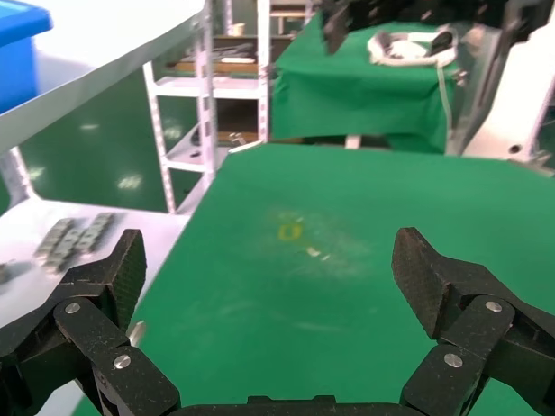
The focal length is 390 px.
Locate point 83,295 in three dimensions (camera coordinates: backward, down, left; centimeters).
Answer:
(-10.7, 2.5, 5.6)

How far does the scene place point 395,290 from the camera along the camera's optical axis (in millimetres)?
504

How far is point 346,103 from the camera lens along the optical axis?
54.90 inches

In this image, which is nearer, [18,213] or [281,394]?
[281,394]

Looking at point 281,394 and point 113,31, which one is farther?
point 113,31

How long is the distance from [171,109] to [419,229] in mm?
2561

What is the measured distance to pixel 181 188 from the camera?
6.817 ft

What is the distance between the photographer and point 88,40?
1.505 feet

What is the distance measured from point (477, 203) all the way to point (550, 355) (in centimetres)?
62.2

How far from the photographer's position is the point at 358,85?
1339mm

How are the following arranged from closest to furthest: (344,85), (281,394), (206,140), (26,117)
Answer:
(26,117) → (281,394) → (206,140) → (344,85)

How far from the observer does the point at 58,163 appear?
229.5 centimetres

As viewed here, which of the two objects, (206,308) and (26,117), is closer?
(26,117)

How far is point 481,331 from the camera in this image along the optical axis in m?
0.10

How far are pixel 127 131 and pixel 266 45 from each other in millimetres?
1667

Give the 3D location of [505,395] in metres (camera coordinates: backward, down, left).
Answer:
(-0.397, 0.183, -0.221)

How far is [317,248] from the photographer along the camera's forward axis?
0.56 m

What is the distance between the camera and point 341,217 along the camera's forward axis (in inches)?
24.48

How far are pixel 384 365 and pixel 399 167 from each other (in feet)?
1.41

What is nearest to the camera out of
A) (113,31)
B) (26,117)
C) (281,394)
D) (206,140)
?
(26,117)

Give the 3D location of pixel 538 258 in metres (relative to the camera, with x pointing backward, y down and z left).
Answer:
(-0.565, 0.070, -0.353)

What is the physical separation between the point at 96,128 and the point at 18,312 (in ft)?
7.96

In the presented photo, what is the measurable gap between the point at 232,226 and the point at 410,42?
117.3cm
